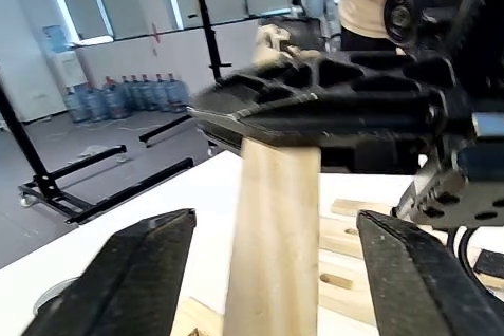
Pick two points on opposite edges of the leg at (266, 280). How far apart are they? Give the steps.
Actual size ~ 2.6 cm
Endpoints: (228, 280), (318, 281)
Size in pixels = sqrt((318 - 228)**2 + (281 - 280)**2) = 90 px
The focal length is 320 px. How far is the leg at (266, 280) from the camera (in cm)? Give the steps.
Depth = focal length * actual size / size in pixels = 320 * 2.6 / 90 = 9.2 cm
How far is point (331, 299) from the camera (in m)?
0.30
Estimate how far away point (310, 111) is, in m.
0.10
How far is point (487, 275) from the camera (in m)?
0.29
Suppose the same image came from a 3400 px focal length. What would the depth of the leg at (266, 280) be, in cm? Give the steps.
Depth = focal length * actual size / size in pixels = 3400 * 2.6 / 90 = 98.2 cm
